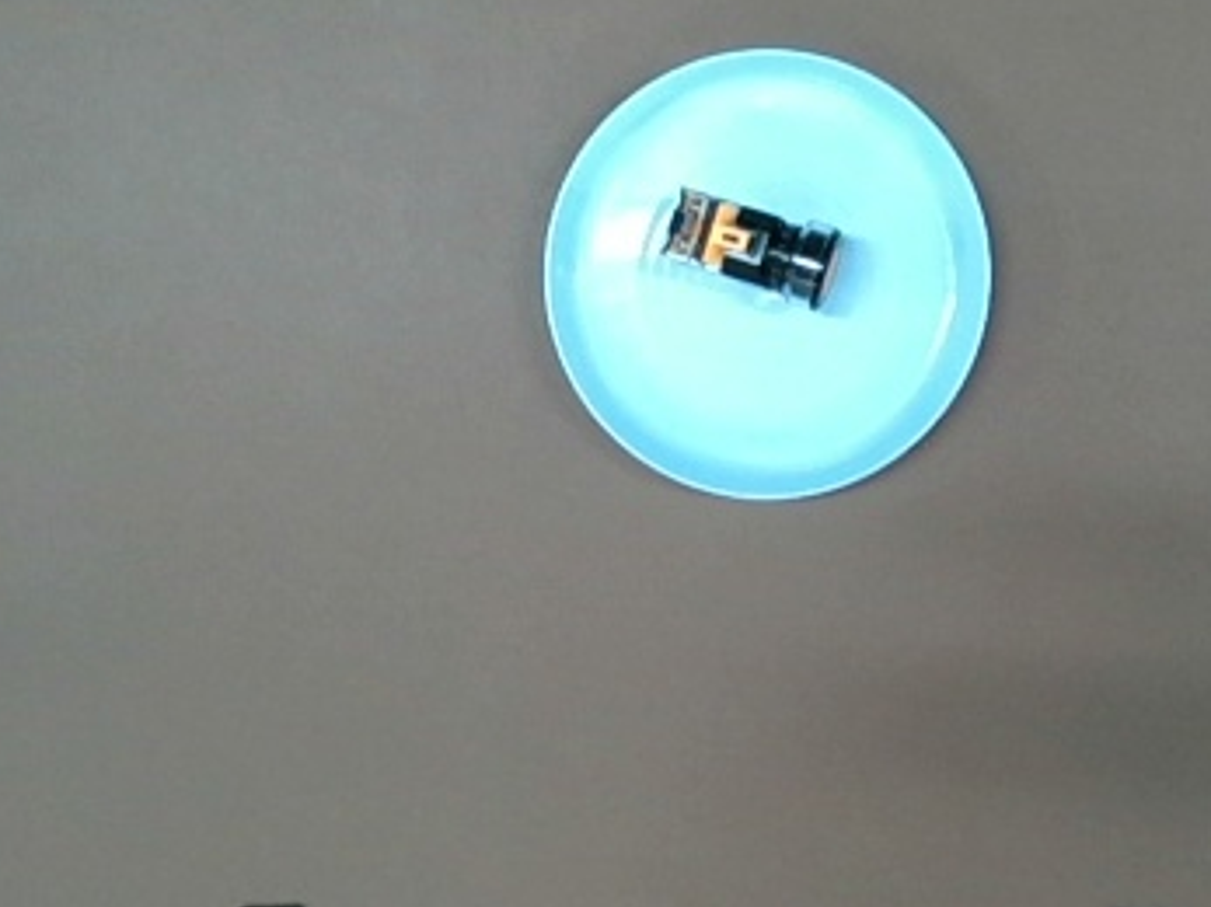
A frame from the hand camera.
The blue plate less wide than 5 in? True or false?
false
